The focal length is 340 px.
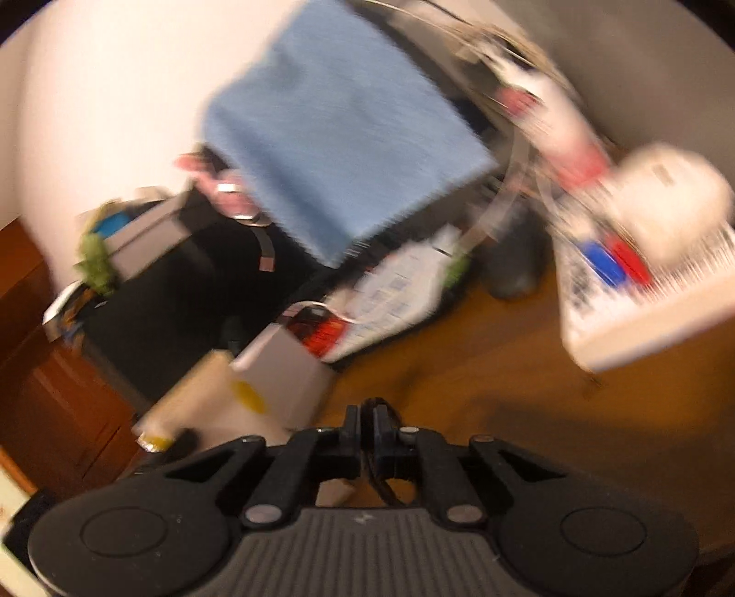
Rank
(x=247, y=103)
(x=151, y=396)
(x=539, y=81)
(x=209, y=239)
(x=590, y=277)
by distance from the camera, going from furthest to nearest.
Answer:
(x=209, y=239) > (x=151, y=396) > (x=247, y=103) > (x=539, y=81) > (x=590, y=277)

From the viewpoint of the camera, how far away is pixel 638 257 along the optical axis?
13.8 cm

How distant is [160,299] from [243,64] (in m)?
0.54

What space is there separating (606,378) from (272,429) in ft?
0.73

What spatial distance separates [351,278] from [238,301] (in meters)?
0.28

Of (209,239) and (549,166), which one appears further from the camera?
(209,239)

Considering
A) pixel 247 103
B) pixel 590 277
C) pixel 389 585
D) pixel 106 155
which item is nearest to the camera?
pixel 389 585

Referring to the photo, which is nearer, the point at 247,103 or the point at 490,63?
the point at 490,63

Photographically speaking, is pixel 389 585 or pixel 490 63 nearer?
pixel 389 585

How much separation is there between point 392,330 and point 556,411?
231mm

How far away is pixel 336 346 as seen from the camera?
1.599 ft

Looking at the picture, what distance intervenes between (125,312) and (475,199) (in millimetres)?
694

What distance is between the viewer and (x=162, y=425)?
20.1cm

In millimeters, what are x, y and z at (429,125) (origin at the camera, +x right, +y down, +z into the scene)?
(87, -287, 401)

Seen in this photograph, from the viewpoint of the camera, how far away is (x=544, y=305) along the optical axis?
0.805ft

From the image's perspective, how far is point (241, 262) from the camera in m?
0.69

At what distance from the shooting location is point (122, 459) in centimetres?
181.9

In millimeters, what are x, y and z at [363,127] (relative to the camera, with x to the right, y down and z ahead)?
(-5, -297, 429)

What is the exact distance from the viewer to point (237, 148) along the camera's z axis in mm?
472

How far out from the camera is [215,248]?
0.69 m

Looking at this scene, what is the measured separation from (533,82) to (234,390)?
38.8cm

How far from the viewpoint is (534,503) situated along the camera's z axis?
5.5 centimetres

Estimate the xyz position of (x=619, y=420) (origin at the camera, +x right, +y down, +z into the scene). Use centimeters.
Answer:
(12.5, 4.3, 13.1)
